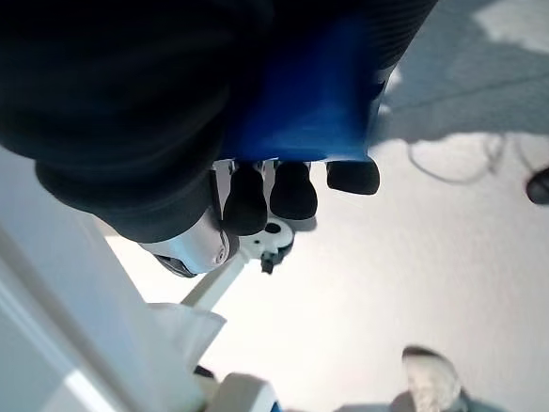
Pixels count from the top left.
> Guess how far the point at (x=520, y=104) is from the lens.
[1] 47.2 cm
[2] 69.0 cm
[1]
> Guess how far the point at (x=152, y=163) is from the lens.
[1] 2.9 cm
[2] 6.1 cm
[2]
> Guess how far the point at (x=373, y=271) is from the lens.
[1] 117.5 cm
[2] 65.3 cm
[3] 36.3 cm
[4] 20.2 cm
[2]
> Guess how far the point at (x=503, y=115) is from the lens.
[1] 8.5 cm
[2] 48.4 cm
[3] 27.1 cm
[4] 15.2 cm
[2]
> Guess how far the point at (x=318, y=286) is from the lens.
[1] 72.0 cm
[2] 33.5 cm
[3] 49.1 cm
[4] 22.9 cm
[1]
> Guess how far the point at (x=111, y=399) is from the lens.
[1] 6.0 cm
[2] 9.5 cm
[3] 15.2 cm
[3]
